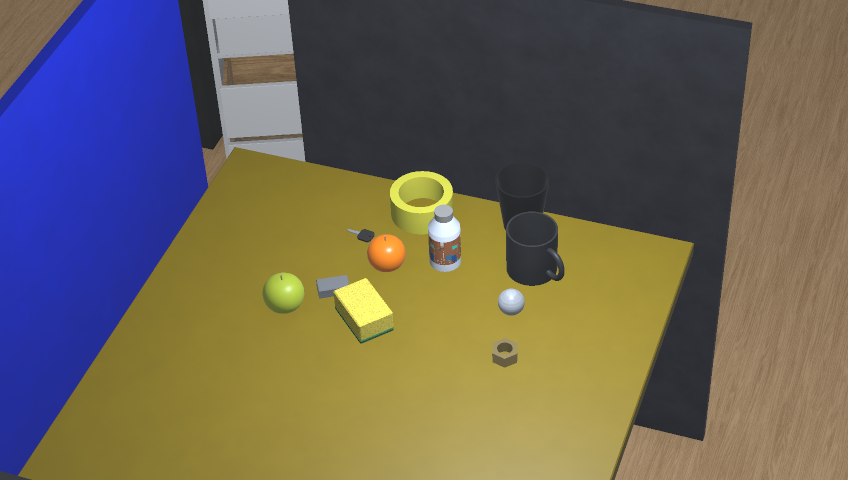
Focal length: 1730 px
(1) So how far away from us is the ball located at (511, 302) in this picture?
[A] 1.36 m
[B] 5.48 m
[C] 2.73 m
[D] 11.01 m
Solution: C
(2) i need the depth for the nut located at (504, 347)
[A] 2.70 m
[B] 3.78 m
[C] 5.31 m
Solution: A
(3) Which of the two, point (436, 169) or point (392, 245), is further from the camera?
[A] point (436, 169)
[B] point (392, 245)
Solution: A
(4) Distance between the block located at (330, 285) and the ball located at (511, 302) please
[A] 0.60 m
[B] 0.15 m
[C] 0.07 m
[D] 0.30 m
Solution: D
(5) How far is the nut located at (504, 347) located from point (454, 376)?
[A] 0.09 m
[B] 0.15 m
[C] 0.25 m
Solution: A
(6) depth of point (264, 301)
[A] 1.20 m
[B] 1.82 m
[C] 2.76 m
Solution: C
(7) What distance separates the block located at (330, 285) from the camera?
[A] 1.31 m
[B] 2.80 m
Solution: B
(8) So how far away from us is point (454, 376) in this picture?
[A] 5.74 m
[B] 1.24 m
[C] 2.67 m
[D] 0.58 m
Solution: C
